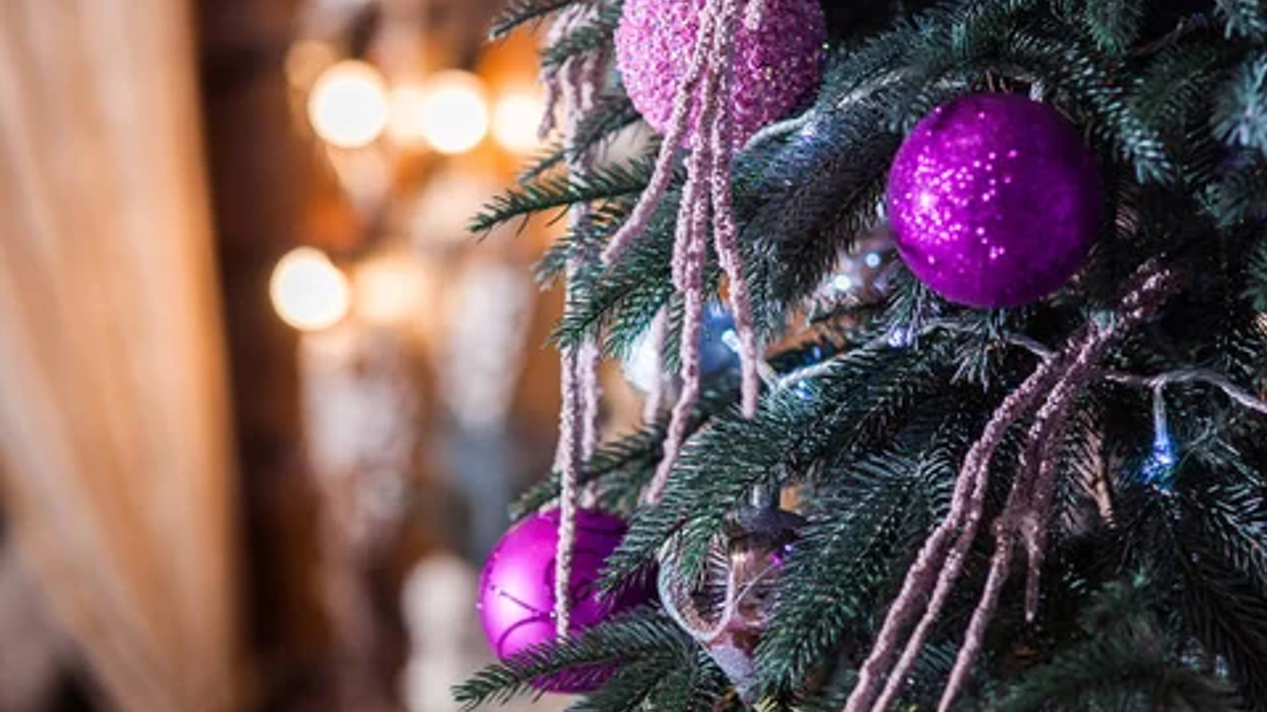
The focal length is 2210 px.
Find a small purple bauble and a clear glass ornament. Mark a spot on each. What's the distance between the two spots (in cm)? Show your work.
Small purple bauble: at (995, 199), depth: about 77.7 cm
Clear glass ornament: at (734, 588), depth: about 84.3 cm
Difference in the image plane: about 17.1 cm
Depth difference = 84.3 - 77.7 = 6.6 cm
Total distance = sqrt(difference in the image plane^2 + depth difference^2) = sqrt(17.1^2 + 6.6^2) = 18.3 cm
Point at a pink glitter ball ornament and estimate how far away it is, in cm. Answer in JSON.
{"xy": [755, 51], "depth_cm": 84.8}
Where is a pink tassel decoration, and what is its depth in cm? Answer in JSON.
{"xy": [580, 356], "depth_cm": 89.2}
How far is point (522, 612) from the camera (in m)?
0.93
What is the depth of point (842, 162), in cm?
84.5
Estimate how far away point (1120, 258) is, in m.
0.84
